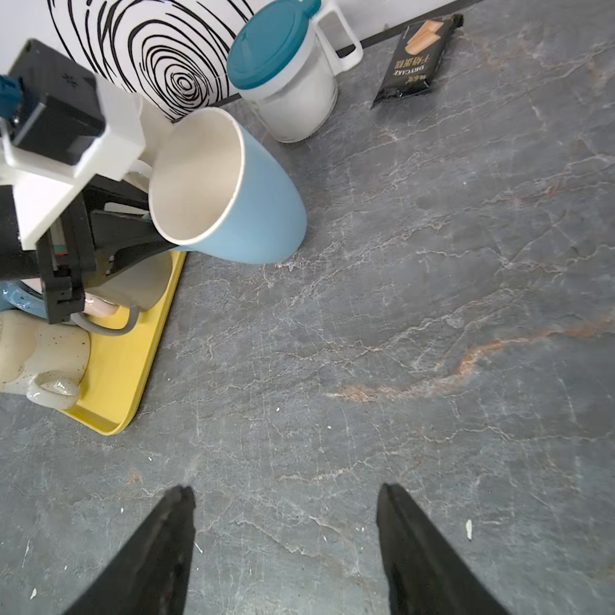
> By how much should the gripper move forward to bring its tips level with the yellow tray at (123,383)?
About 248 mm.
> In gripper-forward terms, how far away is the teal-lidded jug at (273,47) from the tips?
Close to 290 mm.
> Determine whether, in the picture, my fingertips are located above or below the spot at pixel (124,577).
The fingertips appear above the spot at pixel (124,577) in the picture.
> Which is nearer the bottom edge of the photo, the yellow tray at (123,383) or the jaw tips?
The jaw tips are closer to the bottom edge than the yellow tray at (123,383).
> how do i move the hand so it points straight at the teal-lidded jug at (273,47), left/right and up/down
Translate 5 mm to the left and 139 mm up.
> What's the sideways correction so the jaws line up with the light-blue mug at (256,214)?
17 mm to the left, more or less.
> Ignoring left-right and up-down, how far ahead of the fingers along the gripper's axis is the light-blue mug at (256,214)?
Around 176 mm forward.
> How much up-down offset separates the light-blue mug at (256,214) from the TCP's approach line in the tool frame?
That's 33 mm up, gripper frame.
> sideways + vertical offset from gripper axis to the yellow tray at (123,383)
Aligning the claw with the yellow tray at (123,383) in the gripper frame takes 177 mm to the left and 159 mm down.
